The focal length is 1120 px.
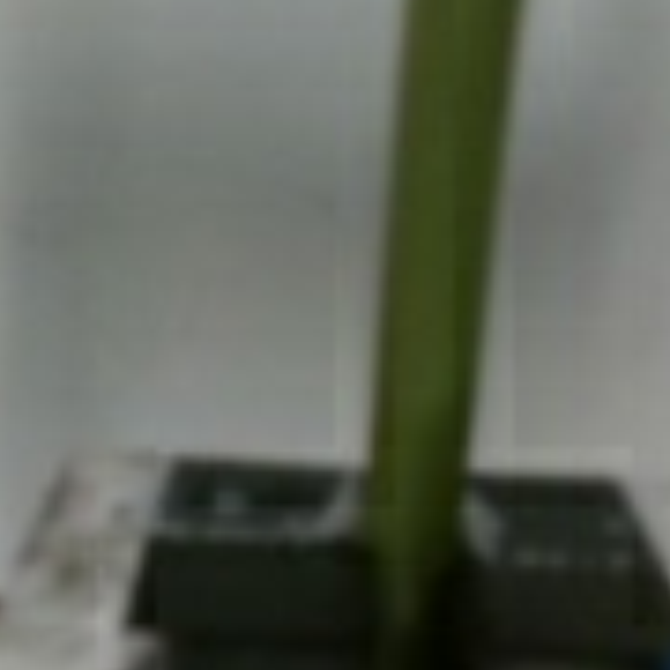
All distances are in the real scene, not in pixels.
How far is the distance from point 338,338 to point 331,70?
0.145 feet

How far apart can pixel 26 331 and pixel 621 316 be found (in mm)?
100

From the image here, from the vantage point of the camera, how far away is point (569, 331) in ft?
0.622

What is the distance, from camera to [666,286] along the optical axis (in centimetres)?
18.6

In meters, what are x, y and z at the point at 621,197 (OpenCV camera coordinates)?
(0.045, -0.022, 0.180)

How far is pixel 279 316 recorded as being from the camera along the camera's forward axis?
0.621ft

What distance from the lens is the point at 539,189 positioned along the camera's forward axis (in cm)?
18.0

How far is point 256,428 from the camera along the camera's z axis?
198mm

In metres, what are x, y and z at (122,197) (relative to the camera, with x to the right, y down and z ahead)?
(-0.034, -0.022, 0.182)

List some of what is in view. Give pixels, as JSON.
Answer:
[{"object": "stem", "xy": [435, 249]}]

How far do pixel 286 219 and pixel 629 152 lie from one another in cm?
5.5

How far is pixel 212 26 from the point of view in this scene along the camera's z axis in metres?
0.171

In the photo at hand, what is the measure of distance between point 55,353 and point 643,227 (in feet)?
0.328

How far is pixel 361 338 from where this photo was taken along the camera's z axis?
7.51 inches

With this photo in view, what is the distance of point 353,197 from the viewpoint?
181mm
